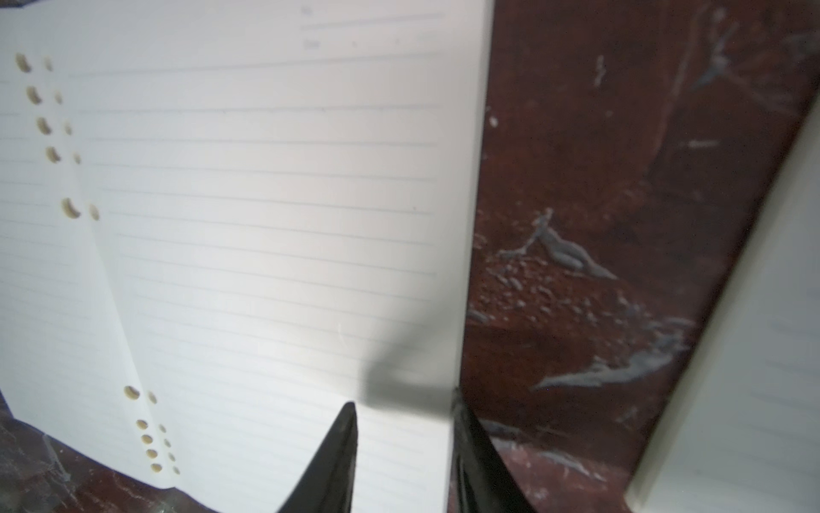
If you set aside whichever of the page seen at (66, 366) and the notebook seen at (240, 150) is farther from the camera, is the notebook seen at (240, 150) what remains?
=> yes
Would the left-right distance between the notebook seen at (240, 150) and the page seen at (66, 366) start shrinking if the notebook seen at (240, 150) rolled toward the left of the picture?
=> yes
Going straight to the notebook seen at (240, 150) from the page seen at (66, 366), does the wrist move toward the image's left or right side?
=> right
